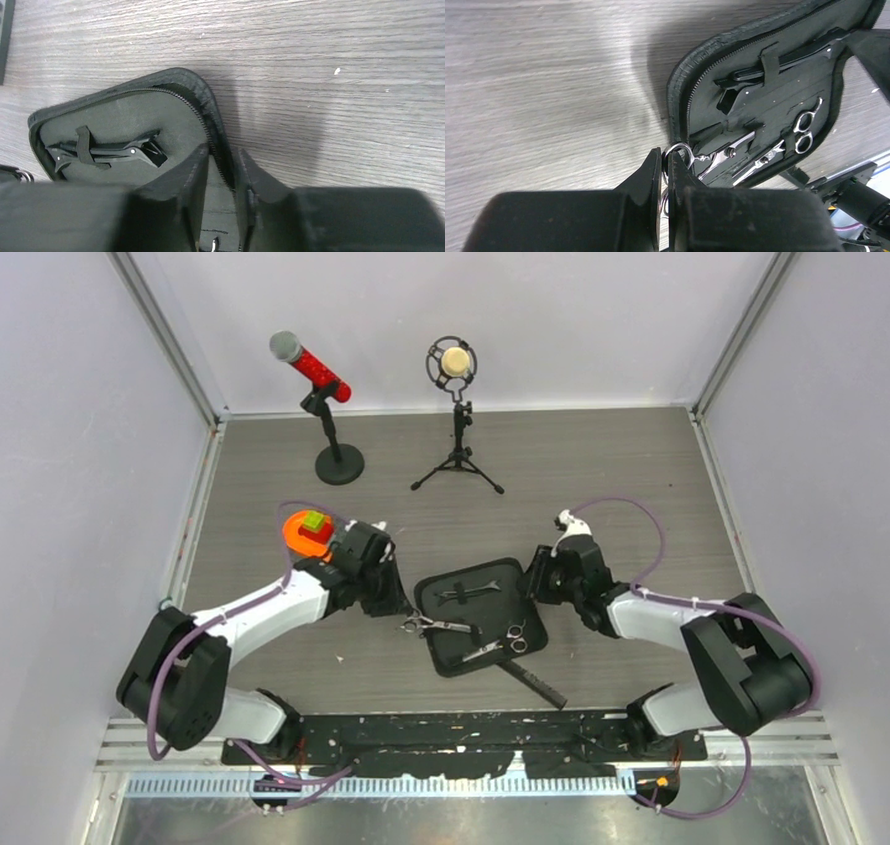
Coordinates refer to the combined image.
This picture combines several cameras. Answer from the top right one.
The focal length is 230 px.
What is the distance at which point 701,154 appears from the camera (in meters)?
0.212

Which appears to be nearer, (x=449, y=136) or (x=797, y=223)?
(x=797, y=223)

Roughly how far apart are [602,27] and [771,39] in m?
0.121

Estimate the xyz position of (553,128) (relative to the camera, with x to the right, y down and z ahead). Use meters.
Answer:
(-0.076, 0.002, 0.151)

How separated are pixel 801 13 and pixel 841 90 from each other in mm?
152

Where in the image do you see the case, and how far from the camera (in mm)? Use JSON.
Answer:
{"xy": [681, 78], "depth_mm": 157}

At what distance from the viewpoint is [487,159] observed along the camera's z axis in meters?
0.141

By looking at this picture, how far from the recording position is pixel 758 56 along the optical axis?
0.172 meters

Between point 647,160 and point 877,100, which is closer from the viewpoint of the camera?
point 647,160

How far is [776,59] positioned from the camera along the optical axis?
0.183m

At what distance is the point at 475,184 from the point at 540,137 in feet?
0.165

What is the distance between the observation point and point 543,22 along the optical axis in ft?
0.402

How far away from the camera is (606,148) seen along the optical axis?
176mm

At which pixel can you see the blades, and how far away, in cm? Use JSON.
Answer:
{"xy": [726, 154], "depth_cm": 23.1}

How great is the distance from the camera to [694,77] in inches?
6.07

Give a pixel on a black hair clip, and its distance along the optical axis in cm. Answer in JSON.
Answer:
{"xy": [781, 63], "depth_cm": 18.9}

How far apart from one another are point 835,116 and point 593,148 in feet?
0.993

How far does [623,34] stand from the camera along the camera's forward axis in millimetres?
144

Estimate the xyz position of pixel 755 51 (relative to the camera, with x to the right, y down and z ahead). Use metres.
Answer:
(0.066, -0.056, 0.168)

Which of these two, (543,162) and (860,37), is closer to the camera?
(543,162)
